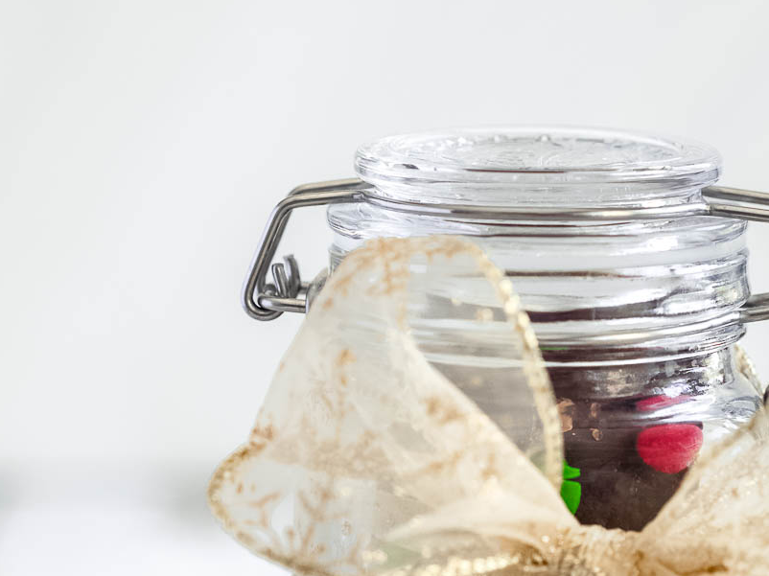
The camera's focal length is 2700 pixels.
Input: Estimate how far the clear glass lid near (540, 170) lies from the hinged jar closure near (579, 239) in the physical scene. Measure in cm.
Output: 1.2 cm
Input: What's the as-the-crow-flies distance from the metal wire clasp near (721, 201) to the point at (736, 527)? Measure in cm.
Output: 5.4 cm
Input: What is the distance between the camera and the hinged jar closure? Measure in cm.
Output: 40.6 cm
